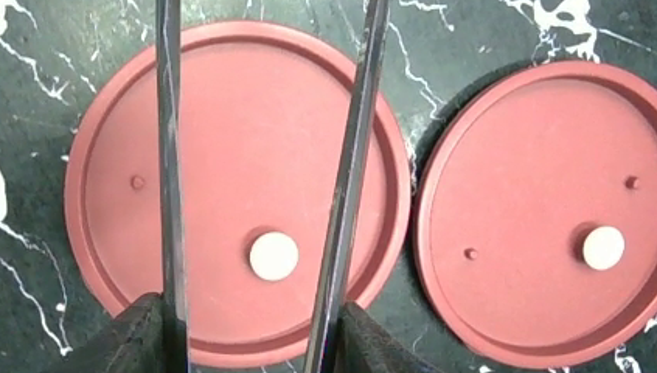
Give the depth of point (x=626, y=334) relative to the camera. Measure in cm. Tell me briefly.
In camera coordinates, point (x=626, y=334) has a depth of 34.0 cm.
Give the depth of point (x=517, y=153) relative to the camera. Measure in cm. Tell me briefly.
In camera coordinates, point (x=517, y=153) has a depth of 32.2 cm.
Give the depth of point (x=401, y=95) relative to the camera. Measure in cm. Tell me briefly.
In camera coordinates, point (x=401, y=95) has a depth of 30.5 cm.
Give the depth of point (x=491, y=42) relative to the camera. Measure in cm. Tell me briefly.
In camera coordinates, point (x=491, y=42) has a depth of 31.4 cm.
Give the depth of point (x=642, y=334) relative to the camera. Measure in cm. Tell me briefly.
In camera coordinates, point (x=642, y=334) has a depth of 36.3 cm.
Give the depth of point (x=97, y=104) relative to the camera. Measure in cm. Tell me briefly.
In camera coordinates, point (x=97, y=104) has a depth of 25.7 cm.
